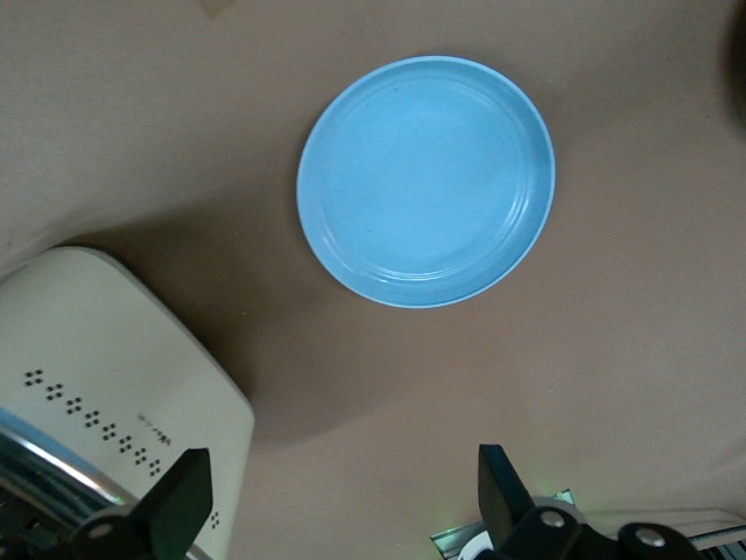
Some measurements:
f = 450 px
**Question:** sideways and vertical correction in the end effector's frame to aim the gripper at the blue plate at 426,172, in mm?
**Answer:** It's 48 mm right and 133 mm up.

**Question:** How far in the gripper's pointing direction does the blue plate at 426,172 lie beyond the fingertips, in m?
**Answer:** I'd say 0.201 m.

